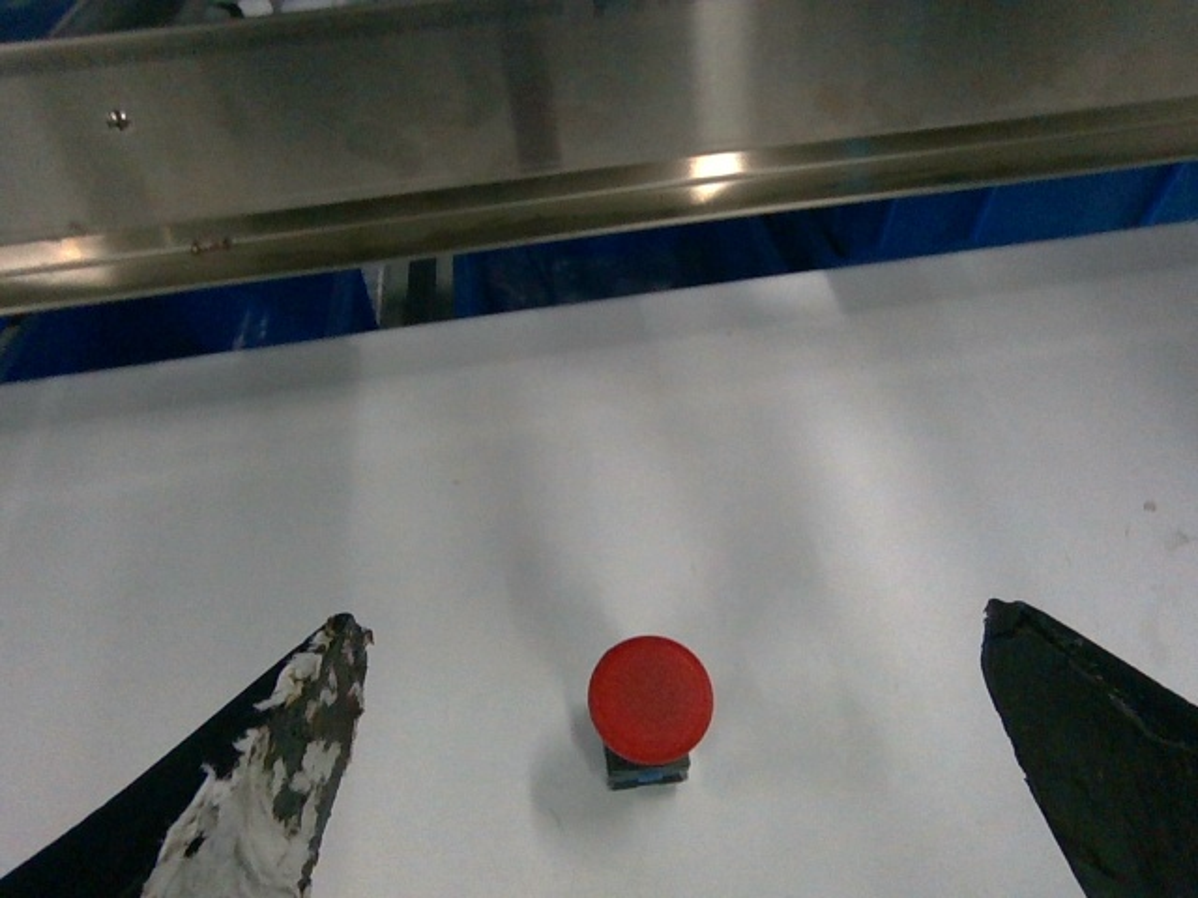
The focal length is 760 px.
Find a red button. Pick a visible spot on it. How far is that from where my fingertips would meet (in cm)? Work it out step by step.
Where the fingertips would meet: at (684, 635), depth ≈ 10.0 cm
Red button: at (650, 696), depth ≈ 22.7 cm
Forward = object depth − fingertip depth = 22.7 − 10.0 = 12.7 cm
Right of the fingertips ≈ 0.1 cm
Down from the fingertips ≈ 4.7 cm
Straight-line distance = √(forward² + right² + down²) = √(12.7² + 0.1² + 4.7²) = 13.5 cm
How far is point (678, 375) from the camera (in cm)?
39.2
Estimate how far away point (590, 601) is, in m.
0.324
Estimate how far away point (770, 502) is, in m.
0.349
